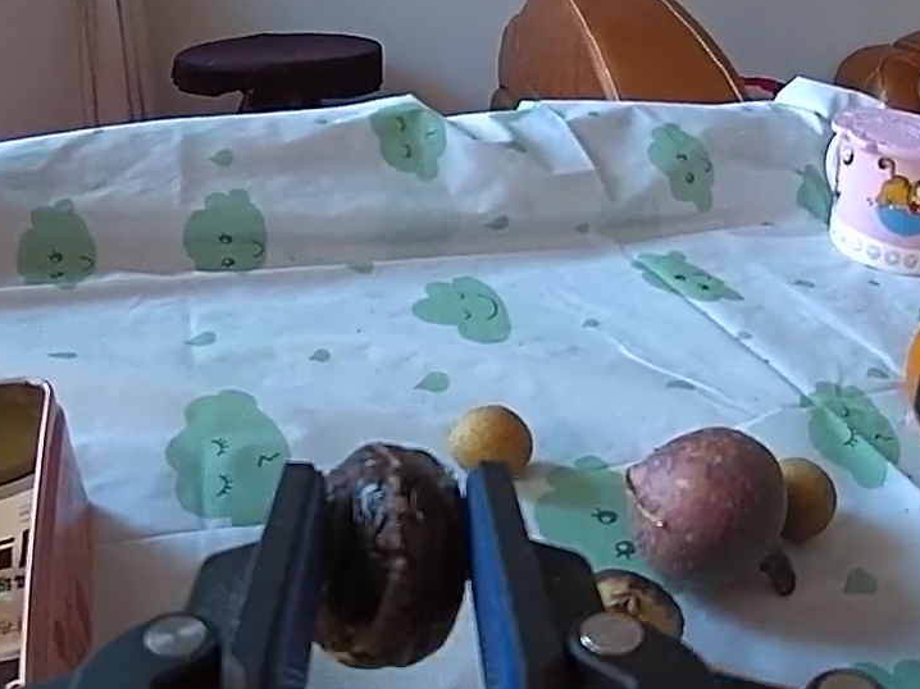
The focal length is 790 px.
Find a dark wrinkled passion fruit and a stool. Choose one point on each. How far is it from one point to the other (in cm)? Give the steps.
Dark wrinkled passion fruit: pixel (388, 556), depth ≈ 10.7 cm
Stool: pixel (277, 67), depth ≈ 198.5 cm
Offset in the image plane ≈ 69.1 cm
Depth offset = 198.5 - 10.7 = 187.8 cm
Total distance = √(offset in the image plane² + depth offset²) = √(69.1² + 187.8²) = 200.1 cm
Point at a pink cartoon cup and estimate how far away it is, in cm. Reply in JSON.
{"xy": [898, 208], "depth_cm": 40.0}
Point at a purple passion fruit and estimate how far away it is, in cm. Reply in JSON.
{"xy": [706, 509], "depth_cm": 19.2}
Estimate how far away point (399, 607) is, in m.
0.11
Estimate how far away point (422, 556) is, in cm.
10.8
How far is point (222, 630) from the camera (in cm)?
8.1
